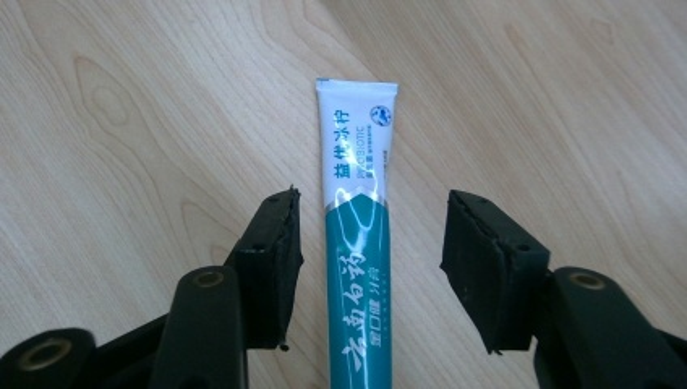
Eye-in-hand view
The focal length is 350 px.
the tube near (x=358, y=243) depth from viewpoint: 17.4 cm
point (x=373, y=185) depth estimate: 18.2 cm
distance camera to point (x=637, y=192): 22.1 cm
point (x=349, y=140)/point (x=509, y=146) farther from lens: point (x=509, y=146)
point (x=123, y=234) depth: 18.2 cm
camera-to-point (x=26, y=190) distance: 17.9 cm
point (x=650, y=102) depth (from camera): 23.0 cm
